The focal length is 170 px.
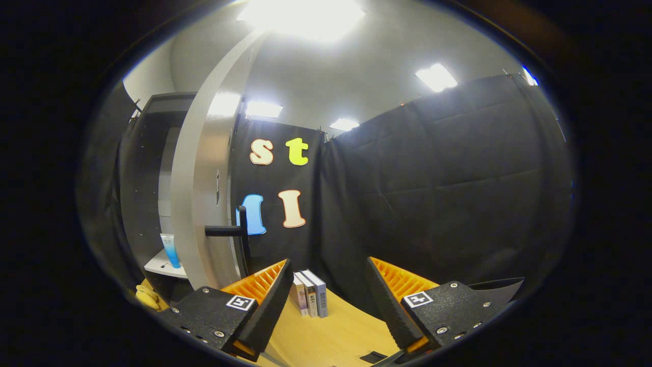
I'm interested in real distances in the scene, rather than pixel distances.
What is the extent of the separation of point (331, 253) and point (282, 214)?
1.707 ft

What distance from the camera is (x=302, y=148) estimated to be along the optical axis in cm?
143.7

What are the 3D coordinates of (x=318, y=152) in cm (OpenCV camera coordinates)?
(-10.6, -40.2, 150.1)

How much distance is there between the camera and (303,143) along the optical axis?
1.45m

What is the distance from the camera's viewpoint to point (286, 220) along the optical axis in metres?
1.25

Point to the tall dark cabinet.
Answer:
[147, 193]

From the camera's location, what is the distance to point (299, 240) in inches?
49.69

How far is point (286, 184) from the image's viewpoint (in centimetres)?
131.1

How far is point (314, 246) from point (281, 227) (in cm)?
32.5

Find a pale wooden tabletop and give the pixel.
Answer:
(331, 336)

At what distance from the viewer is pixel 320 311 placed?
0.53m

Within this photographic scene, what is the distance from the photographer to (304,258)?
4.084 ft

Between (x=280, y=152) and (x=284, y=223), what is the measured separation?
0.68 m

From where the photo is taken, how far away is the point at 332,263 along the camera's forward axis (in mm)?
1199

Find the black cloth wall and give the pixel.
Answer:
(433, 193)

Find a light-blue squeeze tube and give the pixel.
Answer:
[169,251]

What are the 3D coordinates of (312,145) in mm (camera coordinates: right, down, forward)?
(-163, -473, 1488)
